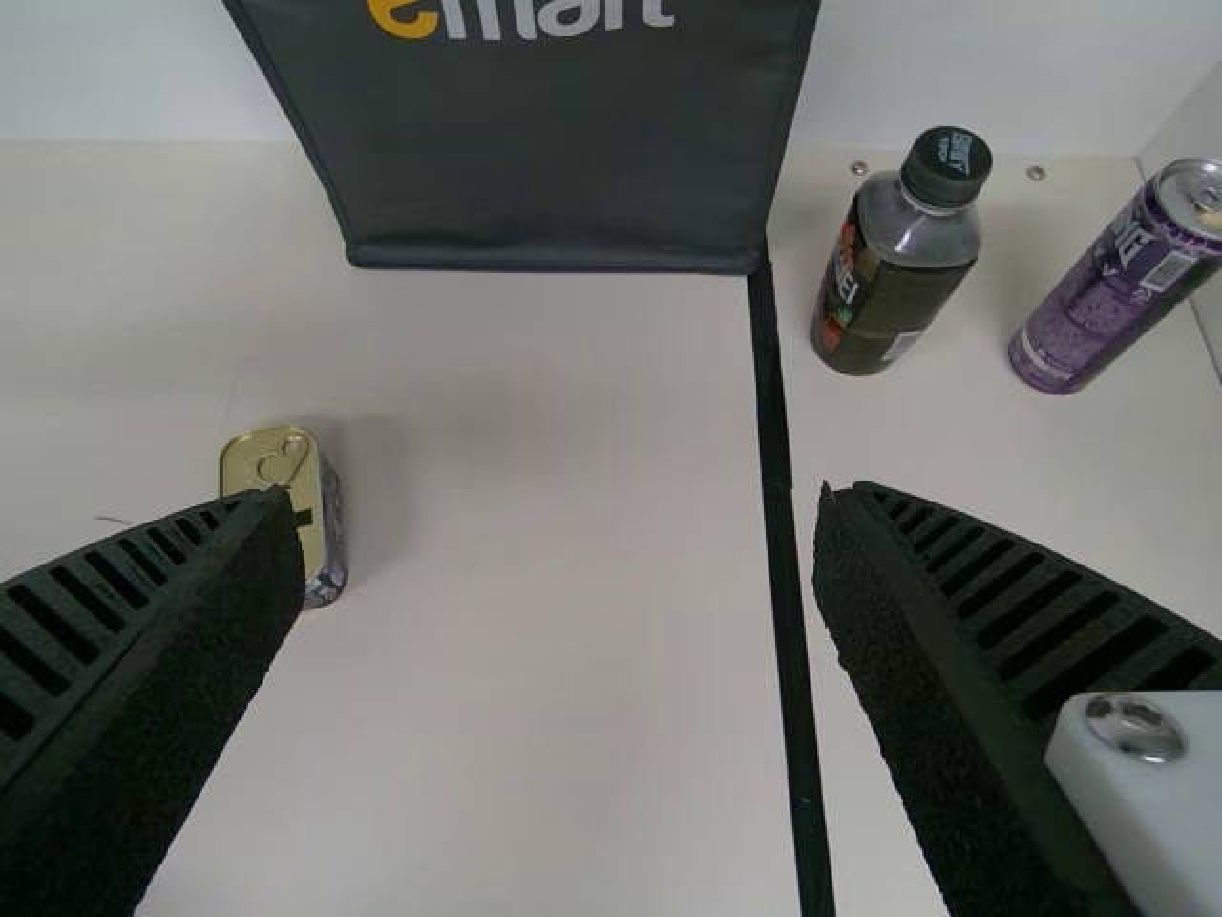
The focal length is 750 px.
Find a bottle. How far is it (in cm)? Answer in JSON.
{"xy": [909, 234], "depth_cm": 39.7}
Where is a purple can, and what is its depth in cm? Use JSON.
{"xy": [1159, 249], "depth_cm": 38.7}
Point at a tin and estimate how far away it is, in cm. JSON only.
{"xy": [281, 457], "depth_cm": 43.1}
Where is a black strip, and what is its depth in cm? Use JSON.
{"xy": [808, 803], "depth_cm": 39.7}
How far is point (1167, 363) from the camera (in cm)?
52.8
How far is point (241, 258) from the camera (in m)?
0.55
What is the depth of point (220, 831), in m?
0.38
